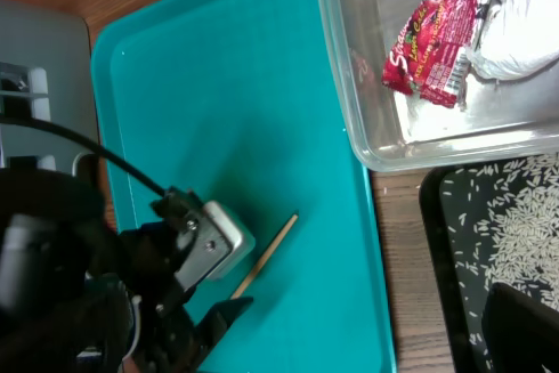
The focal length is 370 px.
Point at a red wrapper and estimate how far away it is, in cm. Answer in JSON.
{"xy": [426, 66], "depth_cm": 27.1}
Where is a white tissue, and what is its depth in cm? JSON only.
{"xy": [534, 24], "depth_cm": 22.3}
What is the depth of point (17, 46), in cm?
37.9
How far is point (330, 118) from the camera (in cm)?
32.9
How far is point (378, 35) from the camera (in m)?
0.300
